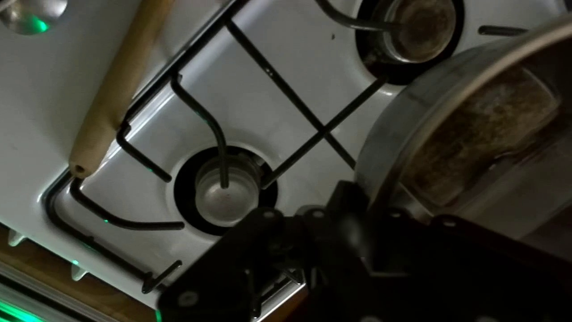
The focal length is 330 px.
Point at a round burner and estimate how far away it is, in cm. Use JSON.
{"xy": [213, 207], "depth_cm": 31.1}
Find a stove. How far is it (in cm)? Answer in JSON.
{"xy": [249, 148], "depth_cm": 30.9}
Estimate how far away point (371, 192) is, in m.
0.136
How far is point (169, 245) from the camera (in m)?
0.333
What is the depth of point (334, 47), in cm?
28.5
